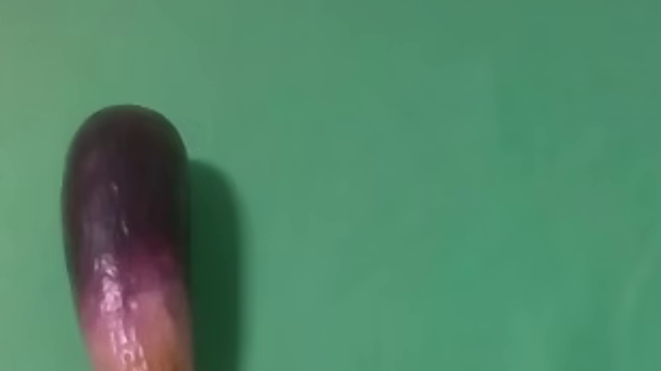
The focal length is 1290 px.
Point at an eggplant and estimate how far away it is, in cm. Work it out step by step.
Pixel: (123, 198)
Edge pixels: (80, 323), (189, 319)
Size in the image = √((189 − 80)² + (323 − 319)²) = 109 px
True size ≈ 3.5 cm
Depth = focal length × true size / size in the image = 1290 × 3.5 / 109 = 41.4 cm
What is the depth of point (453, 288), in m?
0.478
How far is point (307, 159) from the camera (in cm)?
52.8
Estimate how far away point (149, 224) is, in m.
0.442
